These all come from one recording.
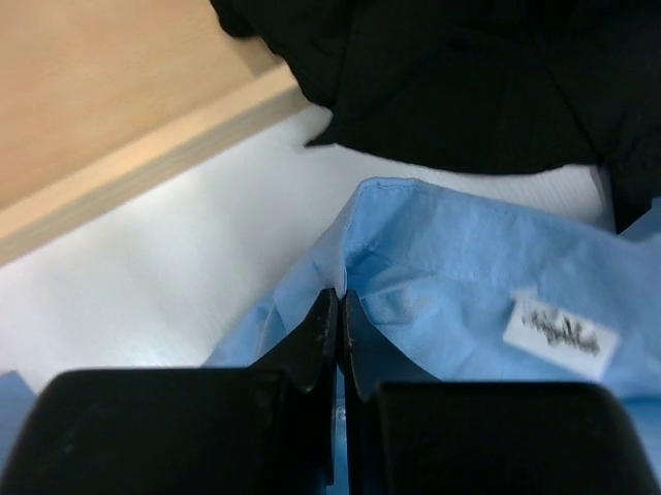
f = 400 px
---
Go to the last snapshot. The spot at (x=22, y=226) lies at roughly 9.9 in from the camera.
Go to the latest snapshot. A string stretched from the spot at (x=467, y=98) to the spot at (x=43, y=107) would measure 12.5 in.
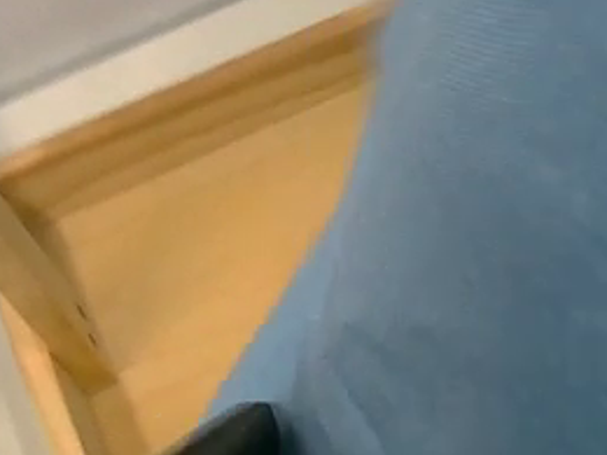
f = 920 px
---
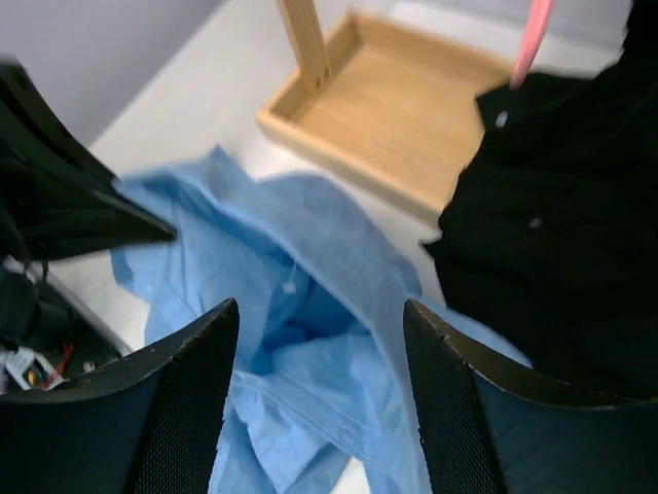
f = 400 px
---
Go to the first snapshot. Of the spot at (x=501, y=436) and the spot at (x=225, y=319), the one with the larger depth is the spot at (x=225, y=319).
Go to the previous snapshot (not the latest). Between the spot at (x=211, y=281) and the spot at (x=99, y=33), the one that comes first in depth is the spot at (x=211, y=281).
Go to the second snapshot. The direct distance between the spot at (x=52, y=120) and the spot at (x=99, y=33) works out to 3.4 in.
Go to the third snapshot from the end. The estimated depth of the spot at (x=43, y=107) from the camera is 11.6 in.
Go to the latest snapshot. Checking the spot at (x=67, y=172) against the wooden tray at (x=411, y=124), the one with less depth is the spot at (x=67, y=172).
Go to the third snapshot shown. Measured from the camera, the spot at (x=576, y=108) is 18.5 in away.
